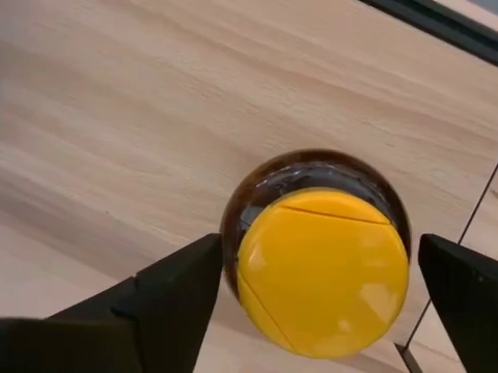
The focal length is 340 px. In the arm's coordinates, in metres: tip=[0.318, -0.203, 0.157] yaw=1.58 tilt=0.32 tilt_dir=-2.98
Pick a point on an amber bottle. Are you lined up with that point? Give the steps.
Amber bottle: at (316, 258)
Where the gripper would land: (325, 245)
Error right in the image: about -0.003 m
Error up in the image: about 0.001 m
Image right, in the arm's axes = (cos(yaw), sin(yaw)) = (cos(1.58), sin(1.58)) = (-0.009, 1.000)
Image up, in the arm's axes = (-sin(yaw), cos(yaw)) = (-1.000, -0.009)
Move = error right * image right + error up * image up = -0.003 * (-0.009, 1.000) + 0.001 * (-1.000, -0.009) = (-0.001, -0.003) m
Goal = tip + move = (0.318, -0.203) + (-0.001, -0.003) = (0.317, -0.206) m
Distance to move = sqrt((-0.001)^2 + (-0.003)^2) = 0.003 m
Lined up (within 0.02 m)? 0.003 < 0.02, so yes
